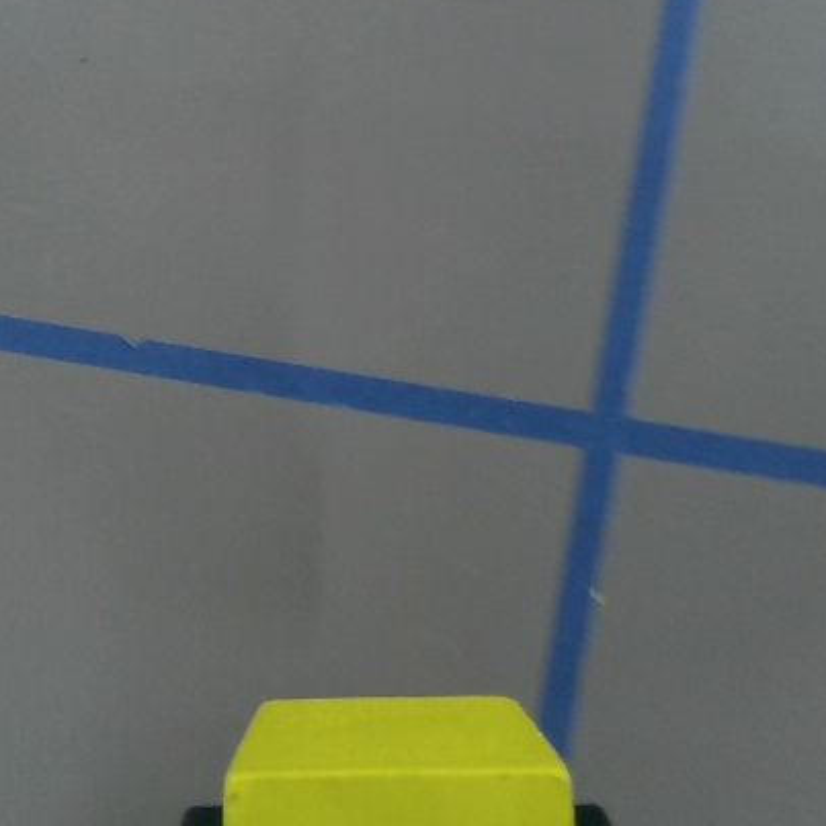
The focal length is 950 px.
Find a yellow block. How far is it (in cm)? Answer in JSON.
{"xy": [374, 759], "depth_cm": 15.0}
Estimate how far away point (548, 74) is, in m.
0.27
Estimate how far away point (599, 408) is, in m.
0.26
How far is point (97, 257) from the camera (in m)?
0.27
